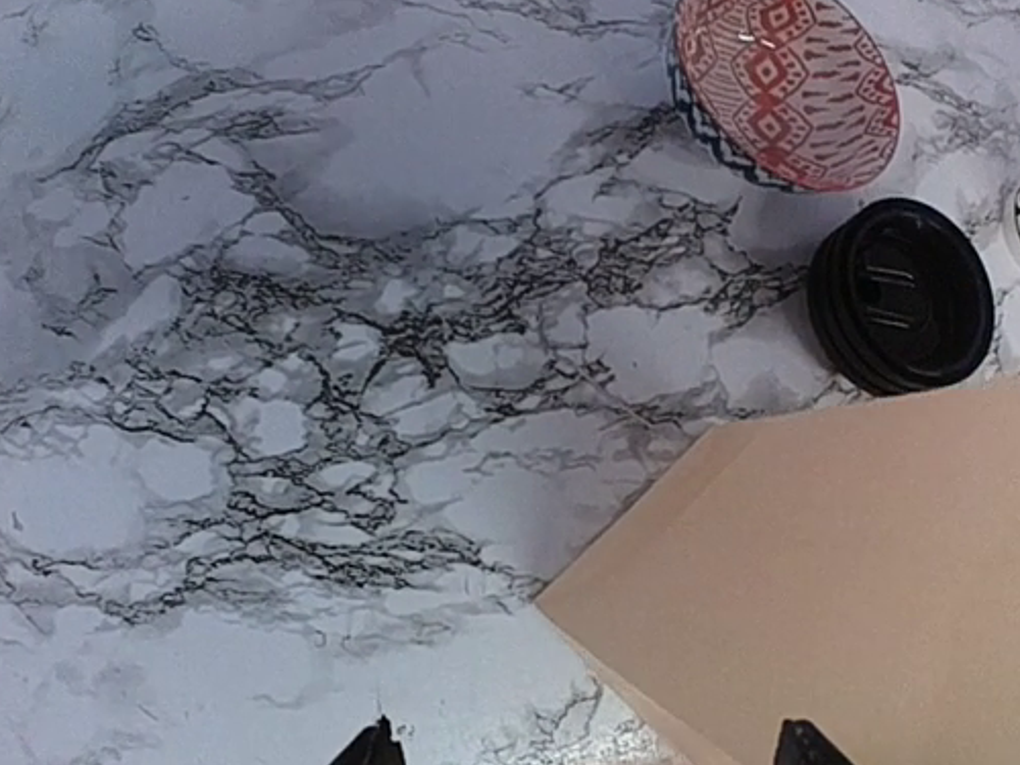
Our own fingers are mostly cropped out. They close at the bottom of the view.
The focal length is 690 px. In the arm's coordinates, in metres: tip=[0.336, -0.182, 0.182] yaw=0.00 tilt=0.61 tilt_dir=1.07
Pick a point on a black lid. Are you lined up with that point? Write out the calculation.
Black lid: at (902, 307)
Going straight down, the gripper lands at: (446, 581)
Error right in the image ≈ 0.203 m
Error up in the image ≈ 0.114 m
Image right, in the arm's axes = (cos(yaw), sin(yaw)) = (cos(0.00), sin(0.00)) = (1.000, 0.000)
Image up, in the arm's axes = (-sin(yaw), cos(yaw)) = (0.000, 1.000)
Move = error right × image right + error up × image up = 0.203 × (1.000, 0.000) + 0.114 × (0.000, 1.000) = (0.203, 0.114) m
Goal = tip + move = (0.336, -0.182) + (0.203, 0.114) = (0.539, -0.068) m
Length of the move = √(0.203² + 0.114²) = 0.233 m
Lined up (within 0.02 m)? 0.233 ≥ 0.02, so no
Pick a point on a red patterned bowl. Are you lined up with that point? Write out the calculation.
Red patterned bowl: at (784, 88)
Going straight down, the gripper lands at: (446, 581)
Error right in the image ≈ 0.160 m
Error up in the image ≈ 0.229 m
Image right, in the arm's axes = (cos(yaw), sin(yaw)) = (cos(0.00), sin(0.00)) = (1.000, 0.000)
Image up, in the arm's axes = (-sin(yaw), cos(yaw)) = (0.000, 1.000)
Move = error right × image right + error up × image up = 0.160 × (1.000, 0.000) + 0.229 × (0.000, 1.000) = (0.160, 0.229) m
Goal = tip + move = (0.336, -0.182) + (0.160, 0.229) = (0.496, 0.047) m
Length of the move = √(0.160² + 0.229²) = 0.279 m
Lined up (within 0.02 m)? 0.279 ≥ 0.02, so no
